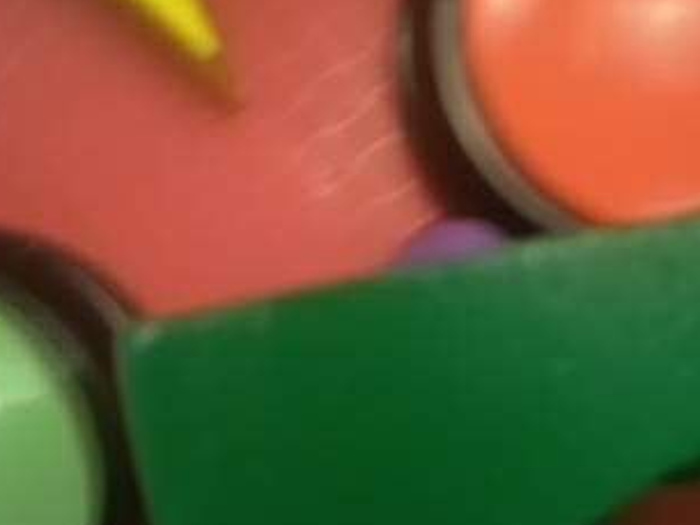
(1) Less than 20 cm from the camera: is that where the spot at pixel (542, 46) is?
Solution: Yep
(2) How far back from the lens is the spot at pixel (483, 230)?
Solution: Approximately 12.1 cm
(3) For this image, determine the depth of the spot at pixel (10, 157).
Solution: Approximately 14.5 cm
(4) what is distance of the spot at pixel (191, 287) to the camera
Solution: Approximately 14.4 cm
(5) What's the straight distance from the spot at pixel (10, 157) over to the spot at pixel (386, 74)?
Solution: Approximately 7.3 cm
